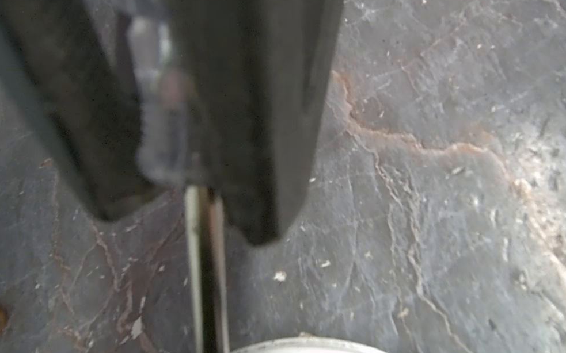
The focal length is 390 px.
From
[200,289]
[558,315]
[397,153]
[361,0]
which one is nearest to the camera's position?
[200,289]

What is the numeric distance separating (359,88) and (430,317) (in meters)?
0.074

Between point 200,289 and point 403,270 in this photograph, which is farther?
point 403,270

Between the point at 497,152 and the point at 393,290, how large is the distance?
0.051 meters

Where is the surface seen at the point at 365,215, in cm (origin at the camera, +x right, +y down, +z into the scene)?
(2.6, 1.1, 11.8)

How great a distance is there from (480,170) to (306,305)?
65 mm

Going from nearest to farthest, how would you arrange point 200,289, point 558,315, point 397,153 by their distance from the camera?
point 200,289 < point 558,315 < point 397,153

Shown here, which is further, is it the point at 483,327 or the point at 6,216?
the point at 6,216

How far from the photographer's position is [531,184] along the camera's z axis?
109 mm

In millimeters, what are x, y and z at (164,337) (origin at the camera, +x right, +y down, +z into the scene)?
(-35, 45, 121)

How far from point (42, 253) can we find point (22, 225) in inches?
0.63

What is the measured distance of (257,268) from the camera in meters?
0.121

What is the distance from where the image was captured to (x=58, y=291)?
13.6 centimetres

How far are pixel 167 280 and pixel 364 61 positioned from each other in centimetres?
9.7

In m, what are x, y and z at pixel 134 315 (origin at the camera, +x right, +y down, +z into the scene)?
(-0.046, 0.041, 0.126)

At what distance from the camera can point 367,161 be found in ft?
0.408

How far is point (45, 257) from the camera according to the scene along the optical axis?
143 millimetres

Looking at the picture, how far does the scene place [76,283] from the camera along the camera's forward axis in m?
0.136

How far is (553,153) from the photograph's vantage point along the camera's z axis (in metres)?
0.110

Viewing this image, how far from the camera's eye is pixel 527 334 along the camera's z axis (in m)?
0.096

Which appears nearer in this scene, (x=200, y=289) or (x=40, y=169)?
(x=200, y=289)

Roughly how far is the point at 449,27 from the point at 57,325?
163 millimetres

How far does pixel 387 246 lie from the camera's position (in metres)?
0.113
